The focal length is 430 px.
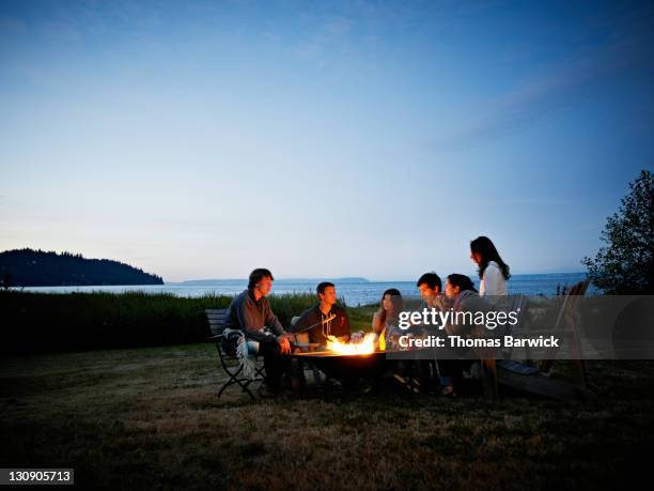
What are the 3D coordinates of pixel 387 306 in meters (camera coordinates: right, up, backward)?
(0.87, -0.88, -6.14)

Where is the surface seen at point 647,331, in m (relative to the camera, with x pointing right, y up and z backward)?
(6.17, -1.65, -8.22)

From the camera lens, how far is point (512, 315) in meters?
5.39

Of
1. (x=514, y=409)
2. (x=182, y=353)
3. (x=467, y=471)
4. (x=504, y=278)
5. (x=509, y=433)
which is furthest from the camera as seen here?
(x=182, y=353)

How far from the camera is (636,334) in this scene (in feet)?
26.9

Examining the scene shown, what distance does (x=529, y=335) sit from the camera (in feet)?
17.5

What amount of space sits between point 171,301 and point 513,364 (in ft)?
39.8

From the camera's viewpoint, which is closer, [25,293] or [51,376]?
[51,376]

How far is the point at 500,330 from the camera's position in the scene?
17.4 ft

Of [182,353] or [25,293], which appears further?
[25,293]

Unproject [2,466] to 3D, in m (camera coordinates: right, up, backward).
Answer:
(-2.55, -1.74, -3.36)

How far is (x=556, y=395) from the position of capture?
493 centimetres

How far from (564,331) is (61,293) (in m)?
15.8

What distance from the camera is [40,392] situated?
670cm

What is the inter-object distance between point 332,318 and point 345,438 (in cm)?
257

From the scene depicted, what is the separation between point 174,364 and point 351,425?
6.08 meters

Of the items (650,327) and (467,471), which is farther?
(650,327)

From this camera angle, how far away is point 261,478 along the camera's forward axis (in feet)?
10.00

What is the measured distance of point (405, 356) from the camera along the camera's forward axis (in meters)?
5.44

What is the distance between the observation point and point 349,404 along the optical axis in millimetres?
5168

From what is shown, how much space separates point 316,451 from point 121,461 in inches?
62.7

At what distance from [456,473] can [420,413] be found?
1633 mm

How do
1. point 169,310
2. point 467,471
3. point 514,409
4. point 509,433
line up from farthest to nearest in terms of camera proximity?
point 169,310 → point 514,409 → point 509,433 → point 467,471
